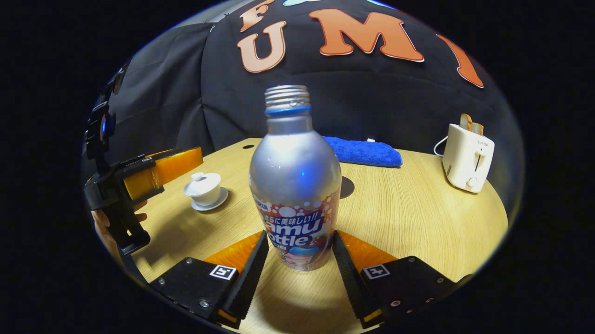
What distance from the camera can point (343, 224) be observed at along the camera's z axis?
0.679ft

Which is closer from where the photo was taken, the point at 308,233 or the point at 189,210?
the point at 308,233

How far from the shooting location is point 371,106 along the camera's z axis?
400 mm

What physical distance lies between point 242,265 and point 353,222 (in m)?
0.177

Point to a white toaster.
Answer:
(467, 157)

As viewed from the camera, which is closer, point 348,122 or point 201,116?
point 348,122

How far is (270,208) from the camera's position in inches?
3.40

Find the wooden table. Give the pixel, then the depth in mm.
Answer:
(418,218), 178 mm

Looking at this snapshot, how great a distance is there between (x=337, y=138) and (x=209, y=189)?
1.382ft

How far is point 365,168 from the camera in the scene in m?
0.361

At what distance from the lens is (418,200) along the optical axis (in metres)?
0.216

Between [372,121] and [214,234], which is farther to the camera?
[372,121]

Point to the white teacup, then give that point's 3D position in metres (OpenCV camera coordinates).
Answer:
[205, 188], at (-0.178, 0.037, 0.243)

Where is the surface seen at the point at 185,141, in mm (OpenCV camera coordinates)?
(-703, -209, 710)

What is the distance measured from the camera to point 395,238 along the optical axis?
0.523 ft

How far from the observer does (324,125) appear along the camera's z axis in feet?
1.717

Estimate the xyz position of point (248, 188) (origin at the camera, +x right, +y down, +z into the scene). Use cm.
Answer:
(-11.4, 4.5, 32.4)

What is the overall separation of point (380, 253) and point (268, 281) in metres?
0.130

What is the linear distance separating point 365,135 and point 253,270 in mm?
525

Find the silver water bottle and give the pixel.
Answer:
[295, 185]

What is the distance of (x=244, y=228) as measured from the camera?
0.688 ft
